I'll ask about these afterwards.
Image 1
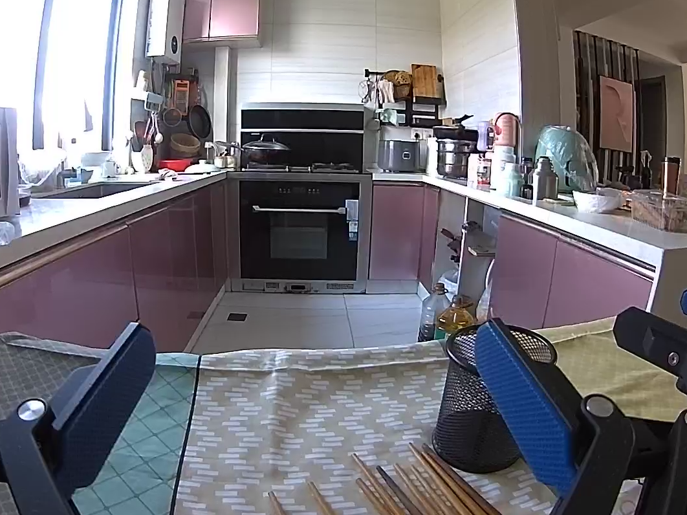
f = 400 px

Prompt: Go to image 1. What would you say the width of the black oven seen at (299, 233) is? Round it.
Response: 3ft

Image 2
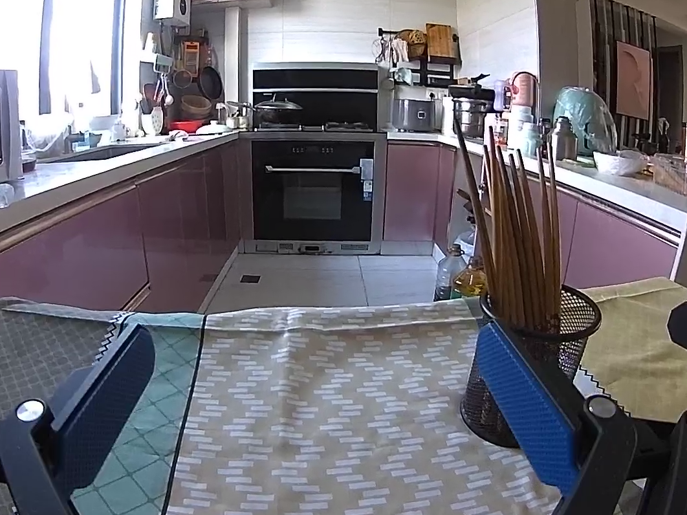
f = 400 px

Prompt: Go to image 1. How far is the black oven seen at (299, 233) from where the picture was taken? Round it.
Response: 8ft

